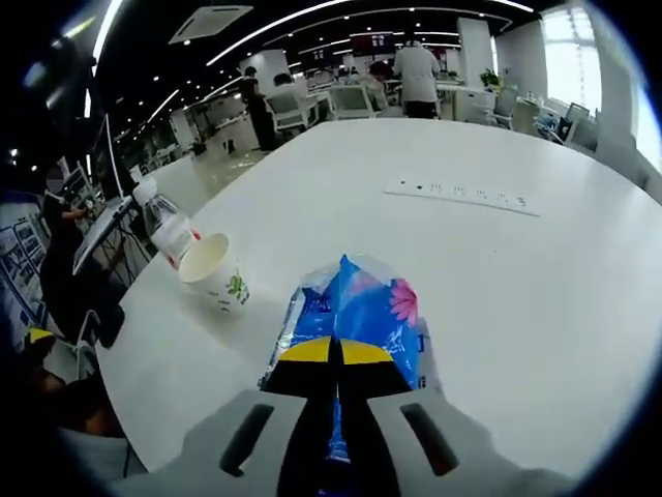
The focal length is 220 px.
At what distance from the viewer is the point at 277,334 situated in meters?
0.211

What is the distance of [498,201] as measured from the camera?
292mm

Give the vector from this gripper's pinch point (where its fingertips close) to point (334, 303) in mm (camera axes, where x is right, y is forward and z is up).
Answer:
(-12, 5, 19)

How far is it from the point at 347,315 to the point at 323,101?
350.1cm

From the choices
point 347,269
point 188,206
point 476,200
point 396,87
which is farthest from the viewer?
point 396,87

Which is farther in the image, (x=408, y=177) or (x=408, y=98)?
(x=408, y=98)

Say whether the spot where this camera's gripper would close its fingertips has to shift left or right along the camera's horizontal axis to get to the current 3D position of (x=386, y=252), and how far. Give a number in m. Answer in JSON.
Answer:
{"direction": "right", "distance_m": 0.052}

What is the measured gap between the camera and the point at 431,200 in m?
0.326

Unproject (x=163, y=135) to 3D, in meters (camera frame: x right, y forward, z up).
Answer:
(-4.079, 3.507, 2.613)

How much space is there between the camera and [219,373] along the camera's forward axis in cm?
18.3

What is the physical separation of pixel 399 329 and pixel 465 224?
221 mm

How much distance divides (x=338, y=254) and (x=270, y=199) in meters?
0.235

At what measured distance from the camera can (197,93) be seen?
11.830 feet

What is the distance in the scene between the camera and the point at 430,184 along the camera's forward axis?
0.360 m

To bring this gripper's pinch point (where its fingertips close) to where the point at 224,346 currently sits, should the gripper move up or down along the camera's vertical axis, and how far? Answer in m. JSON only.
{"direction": "down", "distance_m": 0.060}

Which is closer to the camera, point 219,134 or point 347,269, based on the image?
point 347,269

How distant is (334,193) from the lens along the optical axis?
0.396 meters

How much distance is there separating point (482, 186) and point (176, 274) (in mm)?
586

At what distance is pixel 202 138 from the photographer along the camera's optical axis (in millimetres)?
4291

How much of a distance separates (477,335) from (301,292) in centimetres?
16.7

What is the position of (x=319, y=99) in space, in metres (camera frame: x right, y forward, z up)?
(-0.251, 2.822, 2.222)

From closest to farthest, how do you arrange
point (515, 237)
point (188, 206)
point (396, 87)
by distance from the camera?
1. point (515, 237)
2. point (188, 206)
3. point (396, 87)

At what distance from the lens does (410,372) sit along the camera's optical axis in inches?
4.32

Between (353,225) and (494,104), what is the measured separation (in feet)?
9.374

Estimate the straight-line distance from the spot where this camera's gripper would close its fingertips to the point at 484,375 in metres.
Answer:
0.133

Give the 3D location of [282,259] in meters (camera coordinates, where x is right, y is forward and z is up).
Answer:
(-0.072, 0.295, -0.020)

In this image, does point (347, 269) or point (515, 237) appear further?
point (515, 237)
